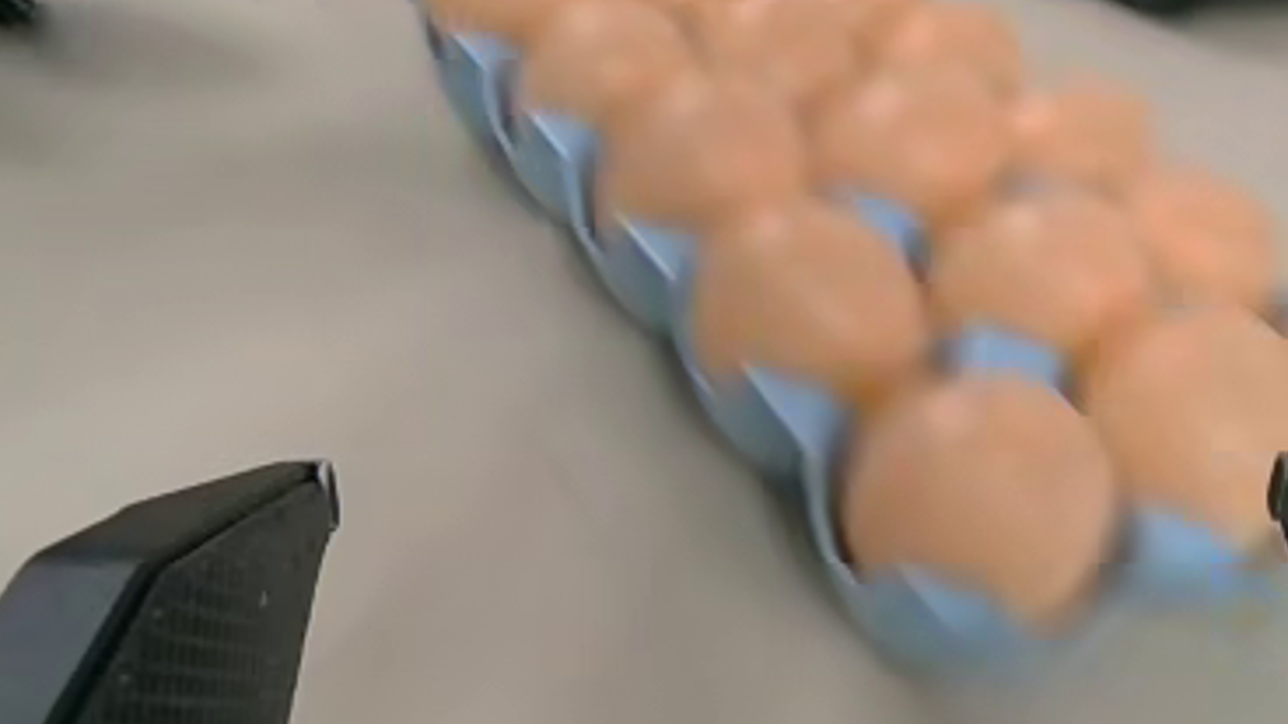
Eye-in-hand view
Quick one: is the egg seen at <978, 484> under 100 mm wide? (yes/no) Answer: Yes
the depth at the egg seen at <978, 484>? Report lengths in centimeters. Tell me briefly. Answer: The estimated depth of the egg seen at <978, 484> from the camera is 20.2 cm.
